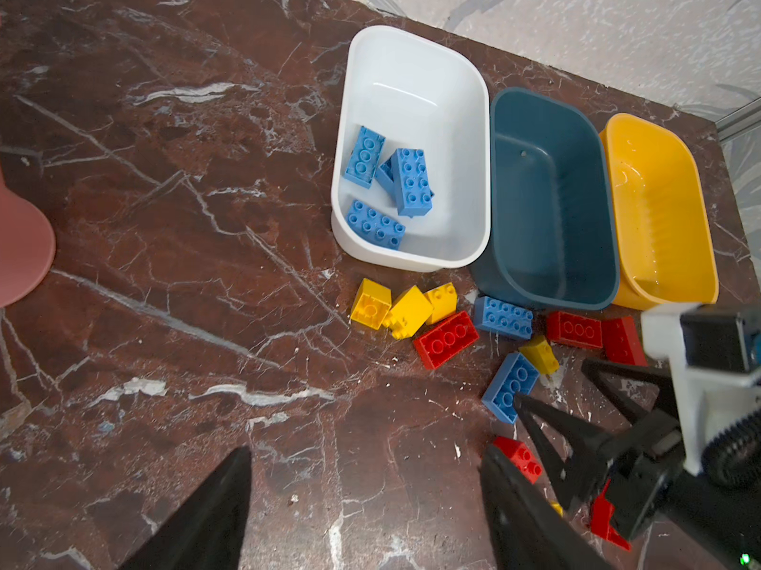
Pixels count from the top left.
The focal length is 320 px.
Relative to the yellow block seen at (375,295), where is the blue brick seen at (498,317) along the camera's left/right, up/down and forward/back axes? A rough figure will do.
right: 14 cm / down: 2 cm / forward: 5 cm
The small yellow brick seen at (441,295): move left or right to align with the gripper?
left
